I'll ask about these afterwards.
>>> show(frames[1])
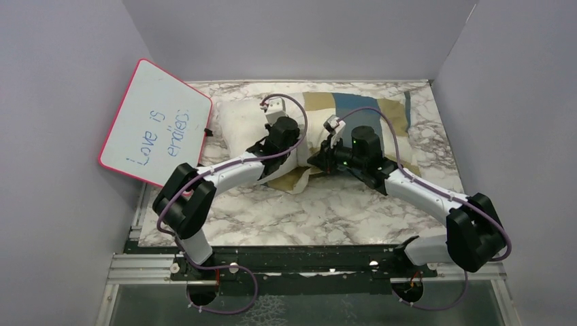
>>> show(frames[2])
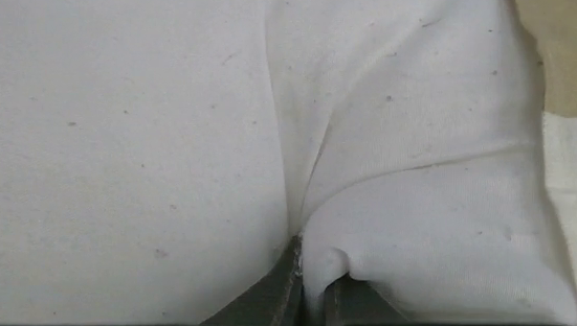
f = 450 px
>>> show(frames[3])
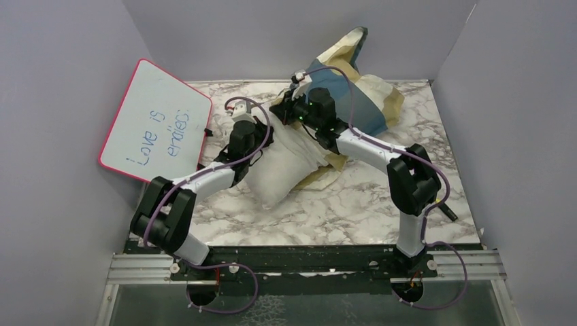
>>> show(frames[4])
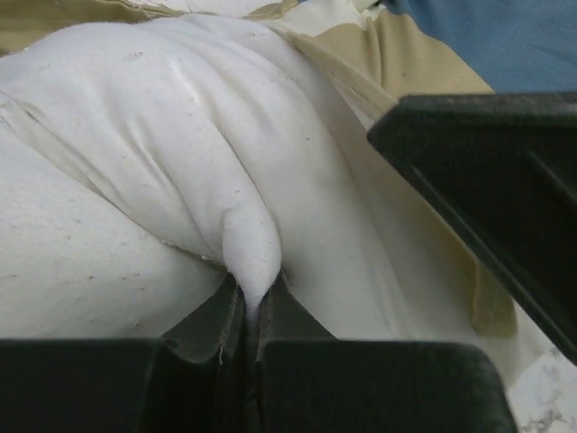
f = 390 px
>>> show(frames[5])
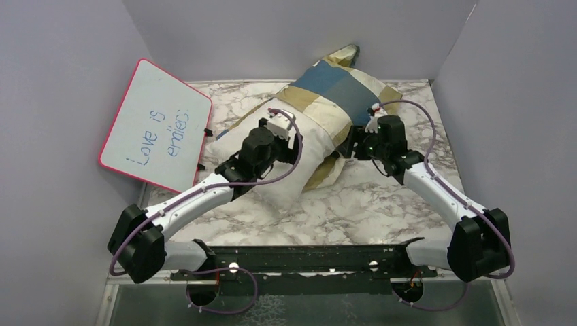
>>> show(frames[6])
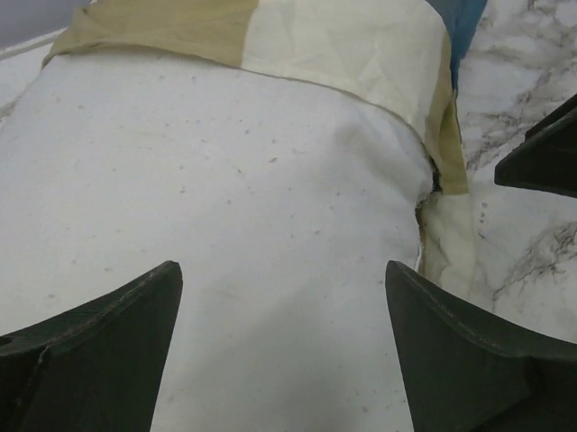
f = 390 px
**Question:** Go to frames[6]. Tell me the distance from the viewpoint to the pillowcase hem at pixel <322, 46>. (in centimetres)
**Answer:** Approx. 22.5 centimeters

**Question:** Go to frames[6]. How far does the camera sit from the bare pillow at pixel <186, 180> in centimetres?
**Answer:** Approx. 20.3 centimeters

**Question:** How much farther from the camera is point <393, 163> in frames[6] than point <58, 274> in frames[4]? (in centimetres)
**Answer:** 12.2 centimeters

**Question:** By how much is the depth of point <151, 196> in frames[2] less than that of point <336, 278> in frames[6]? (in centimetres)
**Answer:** 6.2 centimeters

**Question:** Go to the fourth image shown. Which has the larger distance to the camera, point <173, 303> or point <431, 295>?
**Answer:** Point <431, 295>

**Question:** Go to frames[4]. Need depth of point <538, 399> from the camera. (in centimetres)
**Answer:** Approx. 49.1 centimeters

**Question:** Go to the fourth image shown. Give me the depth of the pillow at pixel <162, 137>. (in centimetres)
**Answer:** Approx. 12.2 centimeters

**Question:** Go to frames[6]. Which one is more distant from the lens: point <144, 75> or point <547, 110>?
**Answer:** Point <547, 110>

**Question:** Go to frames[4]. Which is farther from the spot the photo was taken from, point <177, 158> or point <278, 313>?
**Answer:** Point <177, 158>

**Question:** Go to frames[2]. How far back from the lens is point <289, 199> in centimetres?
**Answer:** Approx. 13.5 centimeters

